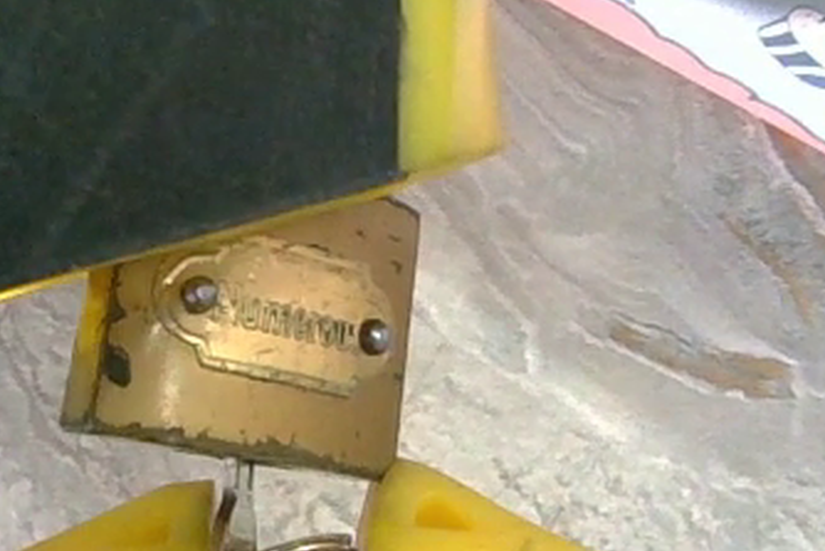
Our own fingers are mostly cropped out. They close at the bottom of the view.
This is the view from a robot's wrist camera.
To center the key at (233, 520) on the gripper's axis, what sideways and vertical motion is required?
Left: 0.005 m / up: 0.008 m.
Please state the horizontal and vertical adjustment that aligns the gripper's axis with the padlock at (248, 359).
Left: 0.003 m / up: 0.023 m.
